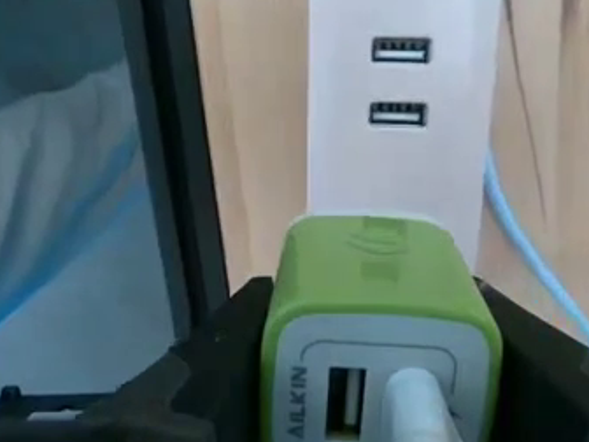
How far away does the point at [241, 213] sit from the point where this was shot? [inches] Just the number. -> 6.7
Find the green Ailkin USB charger and give the pixel. It may not be in the frame, in which case answer absent. -> [379, 353]
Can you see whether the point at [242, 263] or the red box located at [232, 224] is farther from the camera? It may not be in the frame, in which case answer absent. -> absent
